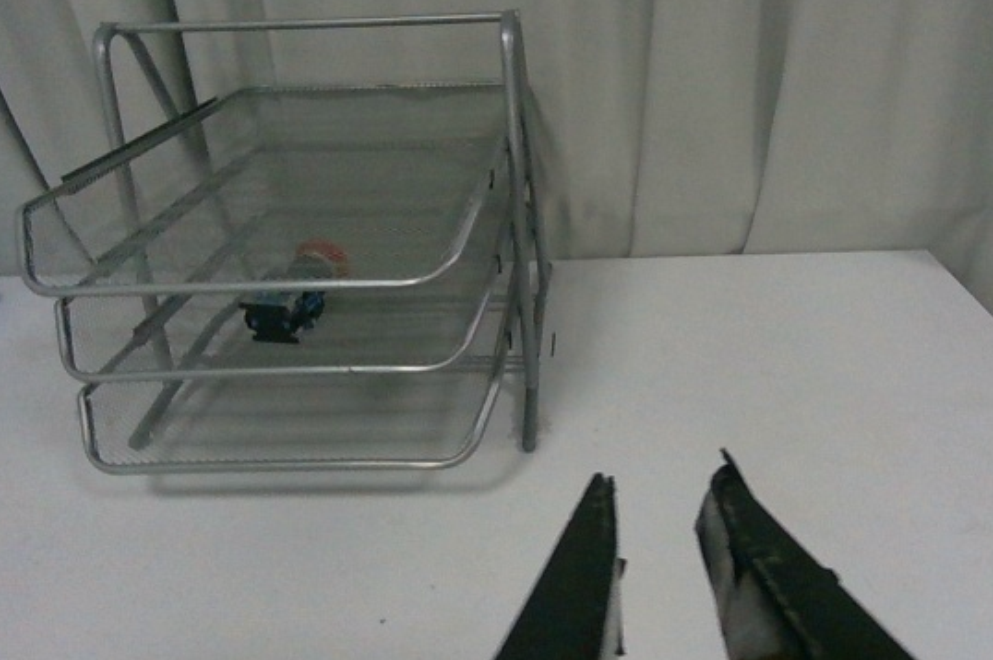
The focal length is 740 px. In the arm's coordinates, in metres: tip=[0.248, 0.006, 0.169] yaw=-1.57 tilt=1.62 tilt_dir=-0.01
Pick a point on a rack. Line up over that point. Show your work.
Rack: at (449, 260)
Where the gripper would land: below the picture
Error right in the picture ~ -0.072 m
Error up in the picture ~ 0.273 m
Picture right, in the arm's axes = (cos(yaw), sin(yaw)) = (cos(-1.57), sin(-1.57)) = (0.001, -1.000)
Picture up, in the arm's axes = (-sin(yaw), cos(yaw)) = (1.000, 0.001)
Move = error right * picture right + error up * picture up = -0.072 * (0.001, -1.000) + 0.273 * (1.000, 0.001) = (0.273, 0.072) m
Goal = tip + move = (0.248, 0.006) + (0.273, 0.072) = (0.521, 0.078) m
Length of the move = sqrt(0.273**2 + 0.072**2) = 0.282 m
Lined up before moving (within 0.02 m)? 0.282 >= 0.02, so no
